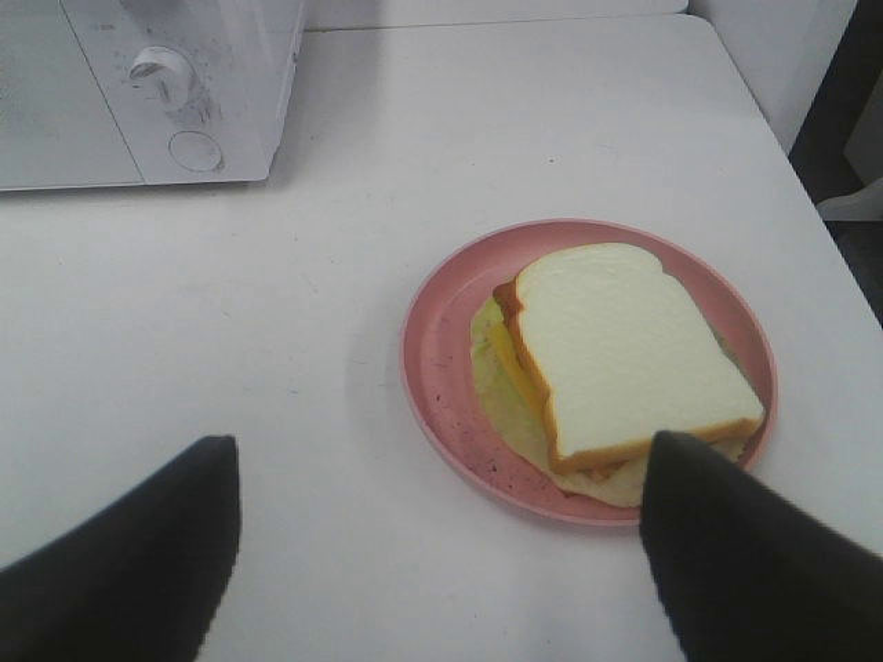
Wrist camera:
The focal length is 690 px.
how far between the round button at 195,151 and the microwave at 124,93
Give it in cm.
5.8
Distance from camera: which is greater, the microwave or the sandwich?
microwave
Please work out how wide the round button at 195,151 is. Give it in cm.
3.6
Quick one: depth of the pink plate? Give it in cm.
41.3
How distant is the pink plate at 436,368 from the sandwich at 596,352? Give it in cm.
9.9
